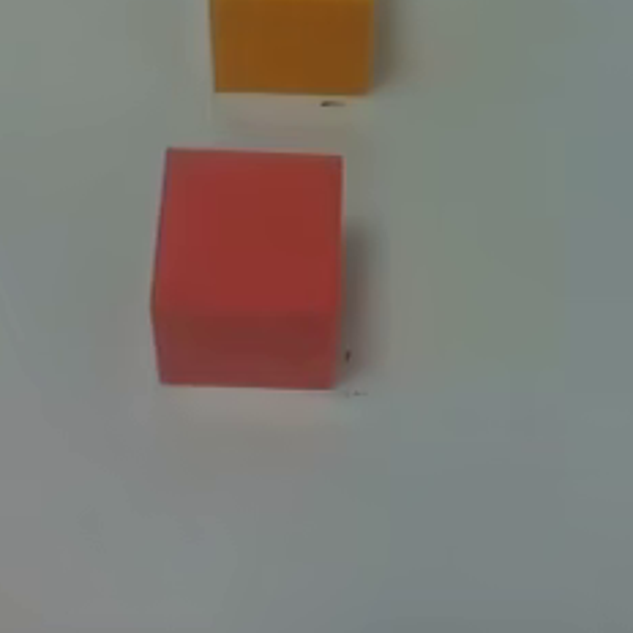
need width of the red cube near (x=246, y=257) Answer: about 0.040 metres
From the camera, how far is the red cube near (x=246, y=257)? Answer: about 0.363 metres
